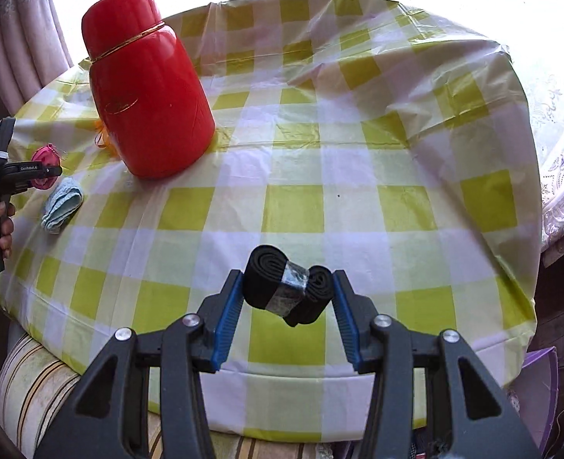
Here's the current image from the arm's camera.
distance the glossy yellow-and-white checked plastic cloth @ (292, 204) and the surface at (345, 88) ~20.5 centimeters
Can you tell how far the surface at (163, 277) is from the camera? ~19.7 centimeters
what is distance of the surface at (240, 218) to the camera ~22.3 centimeters
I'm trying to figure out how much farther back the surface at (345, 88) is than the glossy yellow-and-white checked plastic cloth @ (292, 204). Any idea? ~6.4 centimeters
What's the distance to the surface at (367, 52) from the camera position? ~25.1 centimeters
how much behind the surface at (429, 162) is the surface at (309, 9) ~8.9 centimeters
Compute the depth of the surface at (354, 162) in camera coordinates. ~24.5 centimeters
